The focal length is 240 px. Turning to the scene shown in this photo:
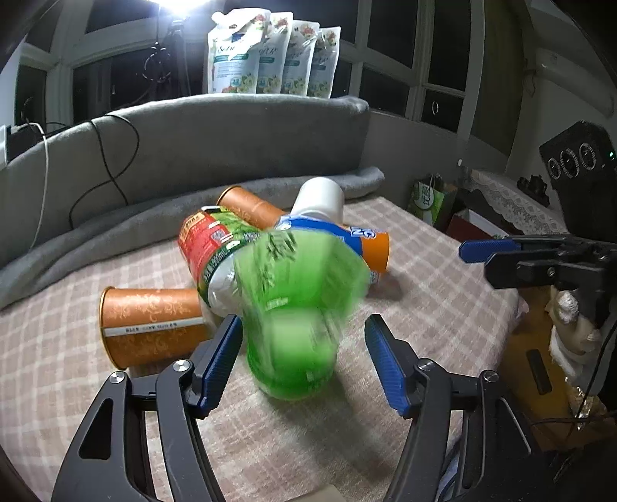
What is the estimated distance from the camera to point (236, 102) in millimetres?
291

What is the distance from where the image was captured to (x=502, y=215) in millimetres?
796

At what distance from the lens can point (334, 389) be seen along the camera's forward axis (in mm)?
167

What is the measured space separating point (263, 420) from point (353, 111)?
511 mm

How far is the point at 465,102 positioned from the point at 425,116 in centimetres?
40.4

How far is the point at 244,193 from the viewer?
29.3cm

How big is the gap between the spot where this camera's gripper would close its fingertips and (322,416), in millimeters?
87

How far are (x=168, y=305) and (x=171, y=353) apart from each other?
0.04 meters

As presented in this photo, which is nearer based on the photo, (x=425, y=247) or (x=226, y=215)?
(x=226, y=215)

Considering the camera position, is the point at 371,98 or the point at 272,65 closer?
the point at 272,65

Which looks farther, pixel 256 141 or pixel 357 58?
pixel 357 58

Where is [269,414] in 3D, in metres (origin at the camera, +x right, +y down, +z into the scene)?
(-0.026, 0.116, 0.146)

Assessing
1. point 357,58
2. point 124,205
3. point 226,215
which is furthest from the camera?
point 357,58

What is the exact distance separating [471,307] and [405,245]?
5.60 inches

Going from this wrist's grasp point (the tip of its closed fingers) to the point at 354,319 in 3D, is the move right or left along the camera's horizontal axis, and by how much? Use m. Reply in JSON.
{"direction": "right", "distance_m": 0.050}

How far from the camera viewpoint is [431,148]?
0.63 m

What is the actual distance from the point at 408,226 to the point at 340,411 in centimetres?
34.0

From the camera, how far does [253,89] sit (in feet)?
1.25

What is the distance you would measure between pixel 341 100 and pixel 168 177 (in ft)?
1.18

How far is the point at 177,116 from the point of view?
25.3 centimetres

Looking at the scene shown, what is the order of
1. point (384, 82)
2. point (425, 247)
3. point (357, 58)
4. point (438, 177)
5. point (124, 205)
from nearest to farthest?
point (124, 205)
point (425, 247)
point (438, 177)
point (357, 58)
point (384, 82)

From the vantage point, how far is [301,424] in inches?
5.58

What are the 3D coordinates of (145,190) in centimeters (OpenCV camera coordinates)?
(-23.4, -9.7, 28.2)

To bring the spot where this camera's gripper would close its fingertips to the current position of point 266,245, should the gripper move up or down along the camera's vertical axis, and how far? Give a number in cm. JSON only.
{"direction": "up", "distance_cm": 4.0}

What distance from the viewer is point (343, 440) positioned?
0.434ft

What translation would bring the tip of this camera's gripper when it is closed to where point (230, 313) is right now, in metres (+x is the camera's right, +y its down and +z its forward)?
(-0.064, 0.014, 0.064)

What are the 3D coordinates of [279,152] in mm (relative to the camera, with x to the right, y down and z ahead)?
(-44, -180, 383)
